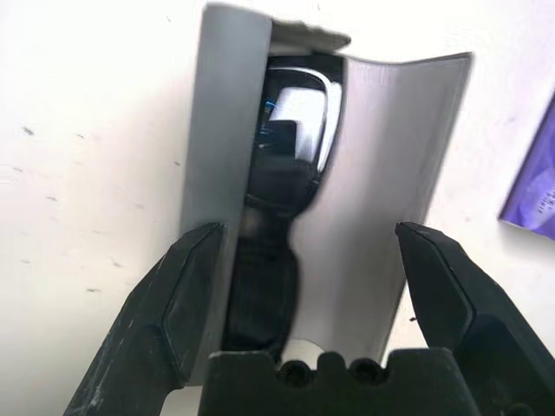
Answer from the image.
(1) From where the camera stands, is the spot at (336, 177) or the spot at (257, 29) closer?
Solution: spot at (257, 29)
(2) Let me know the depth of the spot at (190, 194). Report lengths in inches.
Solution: 4.9
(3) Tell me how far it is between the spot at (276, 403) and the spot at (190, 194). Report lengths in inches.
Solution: 3.3
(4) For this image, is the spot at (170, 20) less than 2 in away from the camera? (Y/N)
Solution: N.
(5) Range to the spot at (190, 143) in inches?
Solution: 4.9
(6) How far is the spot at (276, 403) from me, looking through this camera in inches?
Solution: 2.2
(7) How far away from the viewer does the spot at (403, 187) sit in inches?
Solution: 5.4
